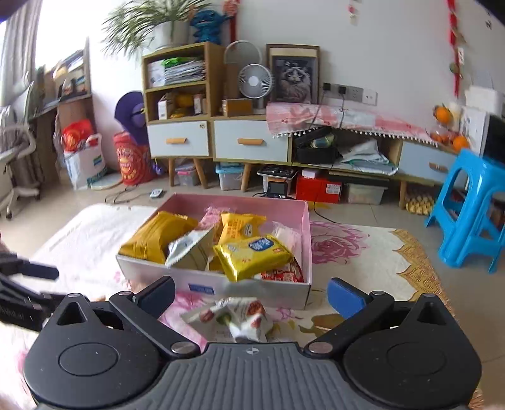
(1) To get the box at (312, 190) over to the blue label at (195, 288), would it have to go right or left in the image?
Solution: left
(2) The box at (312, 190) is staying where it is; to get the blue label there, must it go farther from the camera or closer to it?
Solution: farther
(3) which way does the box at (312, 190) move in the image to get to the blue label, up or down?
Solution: down
